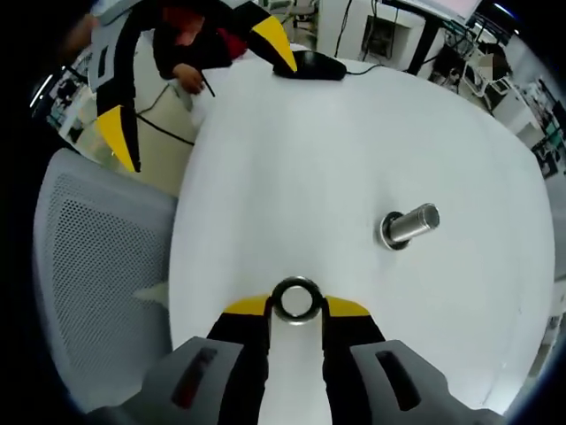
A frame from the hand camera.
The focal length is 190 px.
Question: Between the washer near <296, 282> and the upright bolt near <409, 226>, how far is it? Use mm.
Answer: 91mm.

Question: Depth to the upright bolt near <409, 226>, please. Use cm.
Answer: 11.6cm.

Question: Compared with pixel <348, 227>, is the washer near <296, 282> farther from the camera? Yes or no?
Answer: No.

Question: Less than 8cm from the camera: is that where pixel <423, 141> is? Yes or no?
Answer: No.

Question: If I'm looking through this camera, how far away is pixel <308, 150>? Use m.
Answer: 0.192m.

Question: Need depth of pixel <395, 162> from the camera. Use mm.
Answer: 184mm.

